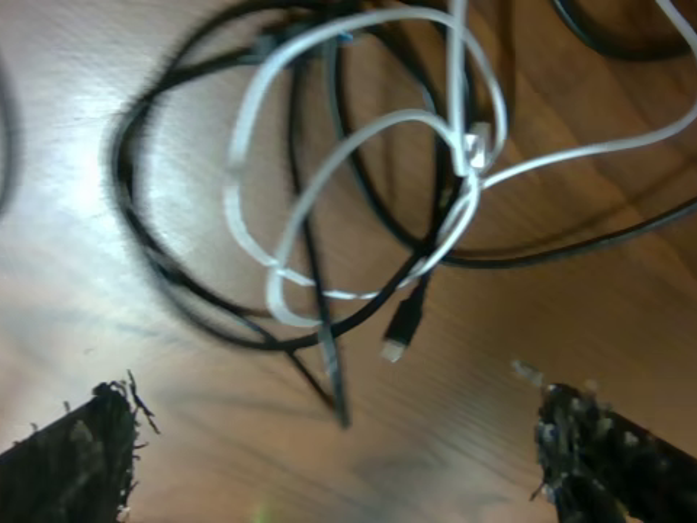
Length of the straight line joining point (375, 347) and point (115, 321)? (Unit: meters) 0.142 m
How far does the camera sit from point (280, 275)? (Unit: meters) 0.237 m
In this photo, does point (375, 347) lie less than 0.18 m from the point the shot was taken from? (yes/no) no
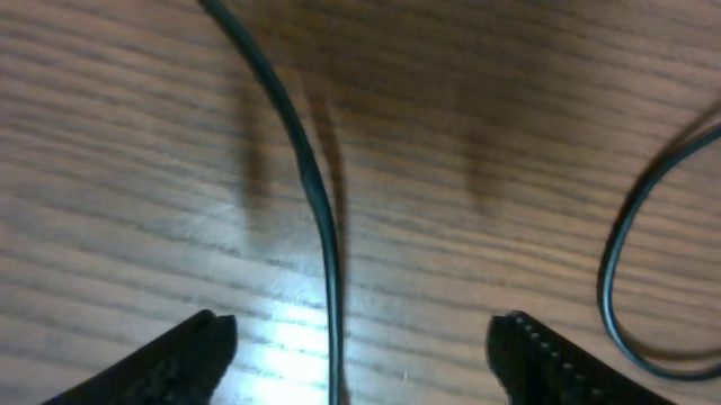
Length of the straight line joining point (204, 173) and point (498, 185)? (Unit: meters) 0.099 m
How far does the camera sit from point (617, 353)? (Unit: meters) 0.155 m
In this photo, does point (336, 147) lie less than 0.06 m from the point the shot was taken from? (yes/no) no
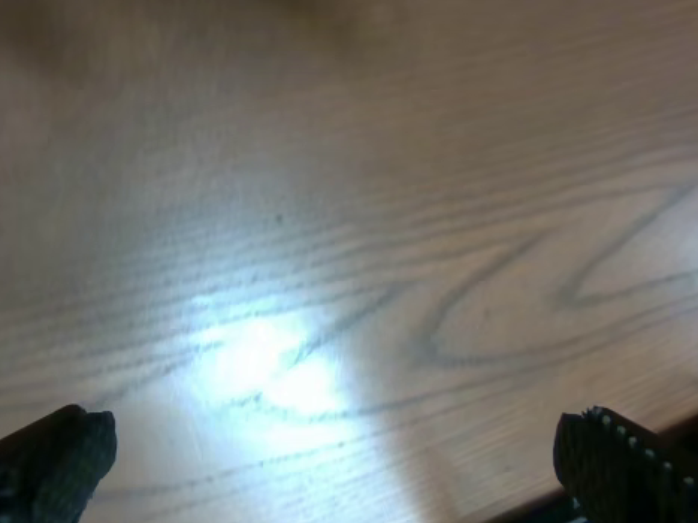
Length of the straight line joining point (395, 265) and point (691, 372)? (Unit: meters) 0.263 m
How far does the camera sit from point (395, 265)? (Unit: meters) 0.247 m
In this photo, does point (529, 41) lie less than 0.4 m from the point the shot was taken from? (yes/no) yes
